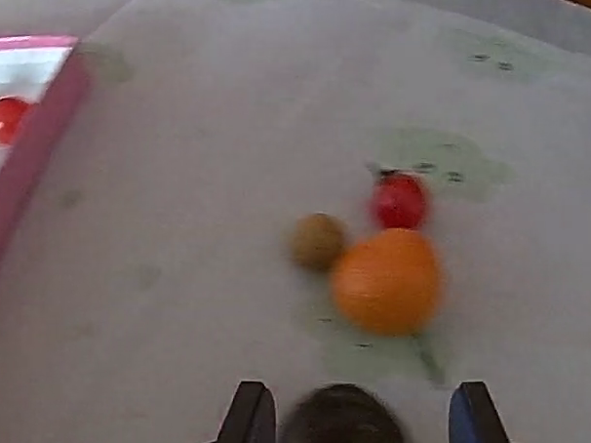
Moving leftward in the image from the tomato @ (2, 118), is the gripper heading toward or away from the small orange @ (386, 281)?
Away from
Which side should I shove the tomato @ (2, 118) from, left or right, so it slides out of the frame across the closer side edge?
Right
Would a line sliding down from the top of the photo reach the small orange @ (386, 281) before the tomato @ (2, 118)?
No
